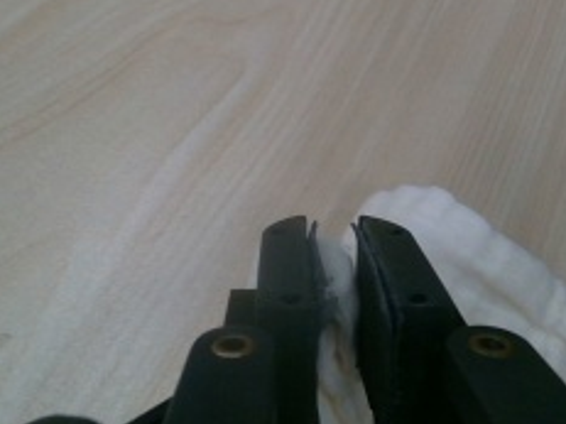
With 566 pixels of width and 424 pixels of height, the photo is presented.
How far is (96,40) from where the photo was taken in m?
0.156

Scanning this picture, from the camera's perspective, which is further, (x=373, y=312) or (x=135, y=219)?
(x=135, y=219)

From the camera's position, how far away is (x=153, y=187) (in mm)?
137

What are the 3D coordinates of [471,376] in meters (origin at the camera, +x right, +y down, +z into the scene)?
(0.022, 0.019, 0.060)

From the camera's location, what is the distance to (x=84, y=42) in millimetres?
155

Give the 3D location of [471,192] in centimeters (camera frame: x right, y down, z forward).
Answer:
(5.7, -0.6, 16.0)

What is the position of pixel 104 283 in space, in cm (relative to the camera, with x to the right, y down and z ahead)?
(-4.1, 1.7, 12.2)

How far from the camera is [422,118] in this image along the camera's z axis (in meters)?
0.170

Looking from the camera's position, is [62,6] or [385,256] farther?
[62,6]

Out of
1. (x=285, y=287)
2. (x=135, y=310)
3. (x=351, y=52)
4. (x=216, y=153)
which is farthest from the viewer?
(x=351, y=52)

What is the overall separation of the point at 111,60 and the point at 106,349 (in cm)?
8.4

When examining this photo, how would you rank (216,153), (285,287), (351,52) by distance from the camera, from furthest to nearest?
(351,52)
(216,153)
(285,287)

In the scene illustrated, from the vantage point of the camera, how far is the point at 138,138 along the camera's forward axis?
5.64 inches

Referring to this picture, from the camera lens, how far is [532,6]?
0.213 m

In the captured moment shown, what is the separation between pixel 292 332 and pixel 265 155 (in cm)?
8.2

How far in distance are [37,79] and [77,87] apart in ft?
0.034

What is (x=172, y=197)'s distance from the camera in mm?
137

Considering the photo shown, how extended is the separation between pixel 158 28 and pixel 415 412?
136 millimetres

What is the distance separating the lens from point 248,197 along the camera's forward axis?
14.2cm

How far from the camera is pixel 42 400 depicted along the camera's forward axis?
108mm

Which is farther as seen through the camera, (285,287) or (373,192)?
(373,192)

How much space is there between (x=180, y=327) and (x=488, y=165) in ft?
0.352

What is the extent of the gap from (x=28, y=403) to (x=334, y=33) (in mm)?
141
